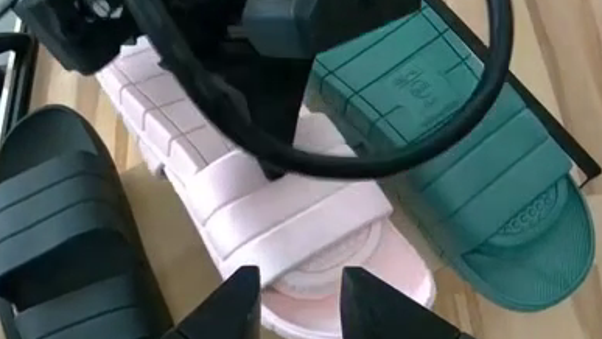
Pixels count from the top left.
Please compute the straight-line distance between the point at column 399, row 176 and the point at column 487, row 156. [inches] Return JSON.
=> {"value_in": 2.2}
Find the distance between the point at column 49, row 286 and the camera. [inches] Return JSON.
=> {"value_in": 12.4}
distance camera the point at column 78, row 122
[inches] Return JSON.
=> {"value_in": 14.0}
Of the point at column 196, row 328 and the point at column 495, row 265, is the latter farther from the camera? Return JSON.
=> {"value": true}
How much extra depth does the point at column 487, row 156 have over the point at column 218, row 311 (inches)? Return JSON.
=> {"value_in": 9.9}
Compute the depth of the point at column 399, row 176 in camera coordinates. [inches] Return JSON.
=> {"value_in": 13.4}
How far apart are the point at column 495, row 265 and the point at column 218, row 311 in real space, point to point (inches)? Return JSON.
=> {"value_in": 11.6}
